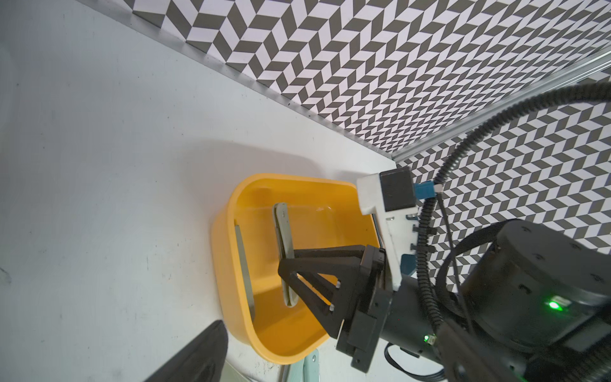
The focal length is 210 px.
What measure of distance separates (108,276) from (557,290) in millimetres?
301

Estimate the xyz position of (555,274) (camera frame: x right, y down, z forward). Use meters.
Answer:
(0.135, 0.039, 0.121)

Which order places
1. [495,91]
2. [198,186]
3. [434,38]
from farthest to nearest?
[495,91], [434,38], [198,186]

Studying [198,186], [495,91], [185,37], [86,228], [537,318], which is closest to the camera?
[537,318]

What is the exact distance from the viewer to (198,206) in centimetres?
22.8

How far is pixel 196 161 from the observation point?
23.9 centimetres

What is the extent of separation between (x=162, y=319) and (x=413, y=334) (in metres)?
0.209

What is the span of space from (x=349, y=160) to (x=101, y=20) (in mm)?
412

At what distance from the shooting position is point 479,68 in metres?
0.449

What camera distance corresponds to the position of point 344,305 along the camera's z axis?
181 mm

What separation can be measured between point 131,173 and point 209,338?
185 millimetres

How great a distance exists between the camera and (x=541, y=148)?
0.555 meters

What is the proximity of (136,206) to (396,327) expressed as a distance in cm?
24.4

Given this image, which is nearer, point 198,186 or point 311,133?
point 198,186

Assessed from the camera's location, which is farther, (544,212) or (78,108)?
(544,212)

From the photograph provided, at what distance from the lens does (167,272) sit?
0.632 feet

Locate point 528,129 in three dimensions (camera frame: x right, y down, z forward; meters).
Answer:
(0.558, -0.179, 0.569)

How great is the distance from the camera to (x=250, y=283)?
0.783 feet

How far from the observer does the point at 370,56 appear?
35.8 cm

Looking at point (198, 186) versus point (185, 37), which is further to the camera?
point (185, 37)

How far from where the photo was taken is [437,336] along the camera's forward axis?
95 millimetres

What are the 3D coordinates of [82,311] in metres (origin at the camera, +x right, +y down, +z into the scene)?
(-0.167, 0.073, 0.151)

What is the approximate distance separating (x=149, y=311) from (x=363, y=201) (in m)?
0.197
